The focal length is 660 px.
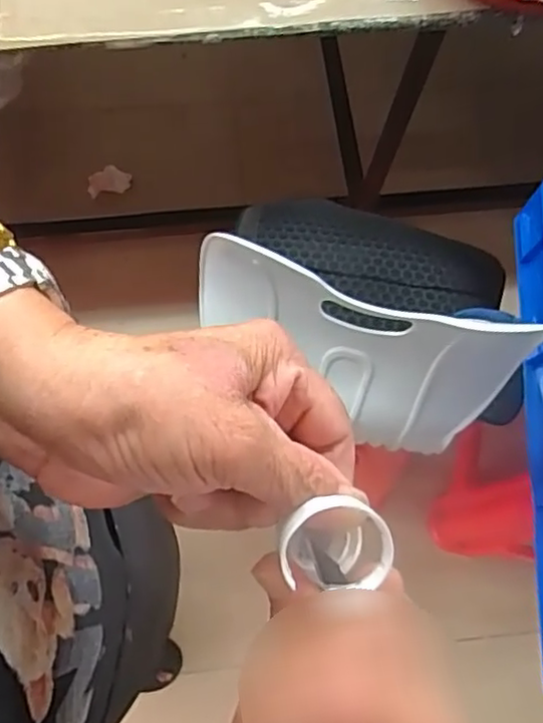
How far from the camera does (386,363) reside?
2.241ft

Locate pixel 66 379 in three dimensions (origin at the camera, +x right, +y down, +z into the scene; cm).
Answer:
(-6.1, 0.5, 19.5)

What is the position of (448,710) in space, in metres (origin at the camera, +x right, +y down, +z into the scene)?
(0.320, 0.633, 1.259)

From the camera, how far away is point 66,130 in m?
1.557

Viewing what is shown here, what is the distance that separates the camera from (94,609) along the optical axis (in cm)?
33.2

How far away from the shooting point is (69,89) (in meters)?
1.453

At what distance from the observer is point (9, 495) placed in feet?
0.914

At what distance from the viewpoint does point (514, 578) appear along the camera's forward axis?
1.232 m

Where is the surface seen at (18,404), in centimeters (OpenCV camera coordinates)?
(-7.6, 1.2, 19.8)

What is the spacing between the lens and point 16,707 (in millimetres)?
238

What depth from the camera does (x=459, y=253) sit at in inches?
37.66

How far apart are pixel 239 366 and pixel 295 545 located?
0.216 feet

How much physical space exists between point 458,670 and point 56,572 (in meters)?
1.161

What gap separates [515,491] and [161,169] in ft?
3.694

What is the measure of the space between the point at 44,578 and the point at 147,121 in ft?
4.759

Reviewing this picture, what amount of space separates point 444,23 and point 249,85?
2.509 feet

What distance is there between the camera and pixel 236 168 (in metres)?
1.637

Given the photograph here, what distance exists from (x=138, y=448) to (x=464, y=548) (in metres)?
1.119
